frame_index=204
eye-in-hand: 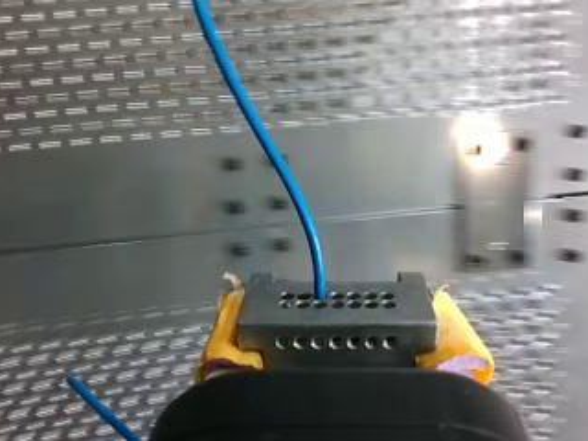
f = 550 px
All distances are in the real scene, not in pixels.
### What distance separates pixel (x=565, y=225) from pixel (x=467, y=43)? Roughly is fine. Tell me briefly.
Around 15 centimeters.

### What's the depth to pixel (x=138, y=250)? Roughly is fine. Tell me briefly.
Approximately 40 centimeters.

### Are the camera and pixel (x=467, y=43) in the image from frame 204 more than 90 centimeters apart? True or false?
false

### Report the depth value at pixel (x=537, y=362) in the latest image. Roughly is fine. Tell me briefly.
I'd say 41 centimeters.

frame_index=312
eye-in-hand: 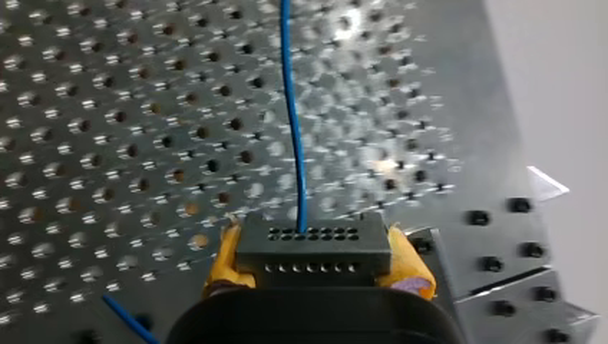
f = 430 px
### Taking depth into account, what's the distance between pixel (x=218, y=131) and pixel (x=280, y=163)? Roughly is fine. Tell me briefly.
Just about 4 centimeters.

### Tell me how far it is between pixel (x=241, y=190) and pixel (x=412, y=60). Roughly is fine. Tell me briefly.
The distance is about 13 centimeters.

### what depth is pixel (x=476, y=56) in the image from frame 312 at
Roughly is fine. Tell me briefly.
Maybe 27 centimeters.

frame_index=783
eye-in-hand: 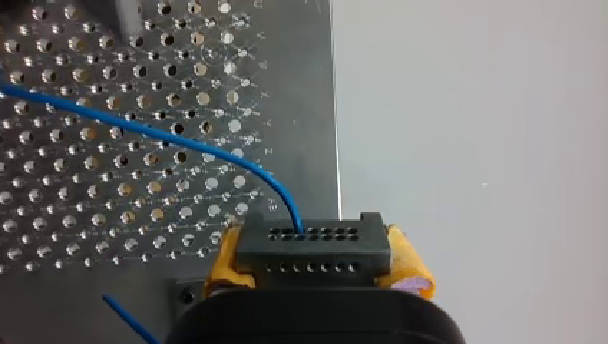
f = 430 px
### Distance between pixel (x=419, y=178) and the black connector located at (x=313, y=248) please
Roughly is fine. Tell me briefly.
Straight line: 23 centimeters.

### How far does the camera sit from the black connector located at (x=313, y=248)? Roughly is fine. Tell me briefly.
Somewhere near 11 centimeters.

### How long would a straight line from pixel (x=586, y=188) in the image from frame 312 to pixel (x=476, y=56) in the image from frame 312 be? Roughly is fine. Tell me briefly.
The distance is about 12 centimeters.

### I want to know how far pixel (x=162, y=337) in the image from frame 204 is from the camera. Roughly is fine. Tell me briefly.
I'd estimate 41 centimeters.

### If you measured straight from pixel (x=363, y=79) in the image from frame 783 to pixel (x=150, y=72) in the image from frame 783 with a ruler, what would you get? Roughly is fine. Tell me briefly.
Close to 15 centimeters.

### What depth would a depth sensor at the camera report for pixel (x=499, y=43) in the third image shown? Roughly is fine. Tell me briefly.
Maybe 32 centimeters.

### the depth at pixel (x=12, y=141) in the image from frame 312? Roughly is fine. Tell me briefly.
Approximately 23 centimeters.

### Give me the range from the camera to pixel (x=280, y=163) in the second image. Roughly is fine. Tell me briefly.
That's 25 centimeters.

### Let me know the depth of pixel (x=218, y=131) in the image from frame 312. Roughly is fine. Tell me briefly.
I'd estimate 25 centimeters.

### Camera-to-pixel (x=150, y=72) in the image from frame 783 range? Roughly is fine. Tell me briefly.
Its depth is about 30 centimeters.

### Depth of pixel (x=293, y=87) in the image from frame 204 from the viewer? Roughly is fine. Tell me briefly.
Maybe 38 centimeters.

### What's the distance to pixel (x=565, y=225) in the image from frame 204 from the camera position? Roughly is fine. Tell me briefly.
Maybe 39 centimeters.

